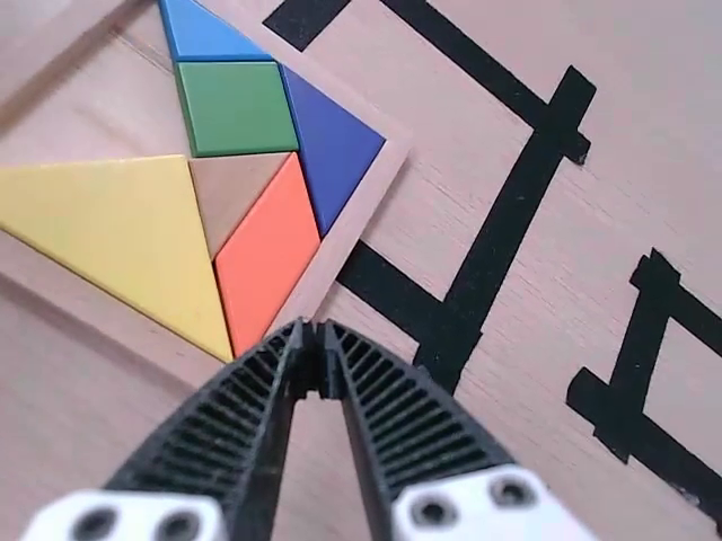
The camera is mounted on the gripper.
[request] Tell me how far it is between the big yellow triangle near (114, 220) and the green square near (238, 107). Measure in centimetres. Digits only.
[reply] 5.8
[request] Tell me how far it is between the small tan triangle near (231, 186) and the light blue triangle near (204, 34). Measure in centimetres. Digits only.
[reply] 6.0
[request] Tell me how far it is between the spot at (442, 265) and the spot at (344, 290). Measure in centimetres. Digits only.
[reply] 4.3
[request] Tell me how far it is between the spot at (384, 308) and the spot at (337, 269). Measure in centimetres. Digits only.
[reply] 2.4
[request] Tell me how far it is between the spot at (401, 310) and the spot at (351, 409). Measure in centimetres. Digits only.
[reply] 8.7
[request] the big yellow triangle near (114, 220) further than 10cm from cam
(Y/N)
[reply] Y
